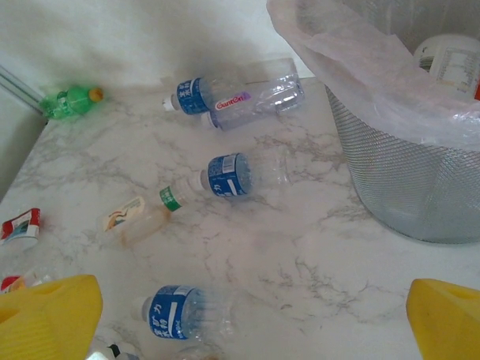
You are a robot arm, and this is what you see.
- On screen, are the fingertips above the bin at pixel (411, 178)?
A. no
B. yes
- A.
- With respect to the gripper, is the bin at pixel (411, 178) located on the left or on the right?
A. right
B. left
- A.
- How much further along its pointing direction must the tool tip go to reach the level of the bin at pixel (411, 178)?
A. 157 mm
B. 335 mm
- A.
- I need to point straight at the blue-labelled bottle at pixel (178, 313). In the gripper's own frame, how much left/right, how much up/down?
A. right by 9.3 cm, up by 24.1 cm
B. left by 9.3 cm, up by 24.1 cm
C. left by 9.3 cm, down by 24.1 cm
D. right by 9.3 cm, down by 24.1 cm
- C.
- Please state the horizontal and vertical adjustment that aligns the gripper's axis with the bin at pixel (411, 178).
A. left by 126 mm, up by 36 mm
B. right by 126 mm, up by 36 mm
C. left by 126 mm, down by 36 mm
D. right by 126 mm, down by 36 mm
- D.
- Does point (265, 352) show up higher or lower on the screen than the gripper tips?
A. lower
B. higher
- A.
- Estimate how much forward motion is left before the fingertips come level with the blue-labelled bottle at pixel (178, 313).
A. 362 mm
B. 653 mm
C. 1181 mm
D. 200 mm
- D.
